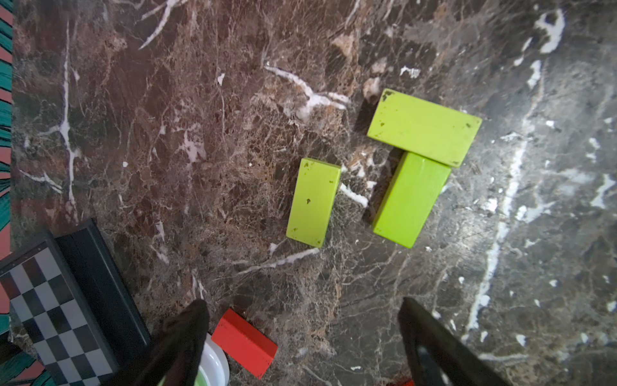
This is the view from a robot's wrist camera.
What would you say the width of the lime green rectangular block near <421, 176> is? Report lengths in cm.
3.1cm

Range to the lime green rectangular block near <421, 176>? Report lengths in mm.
142mm

